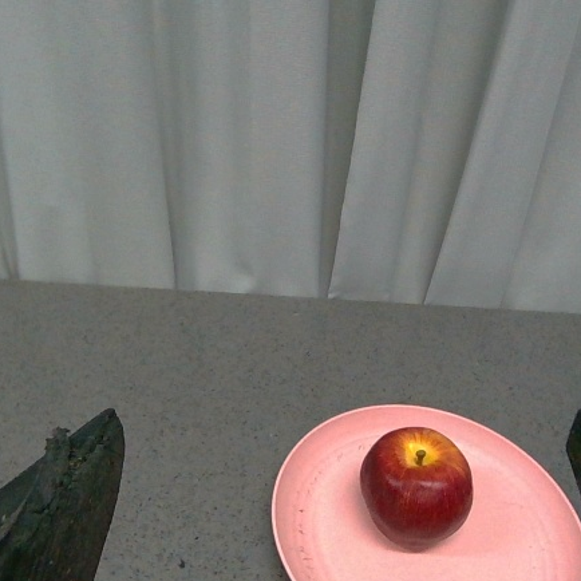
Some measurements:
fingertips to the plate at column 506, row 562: 34.9 centimetres.
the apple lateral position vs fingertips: Right 7.3 centimetres.
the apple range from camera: 35.2 centimetres.
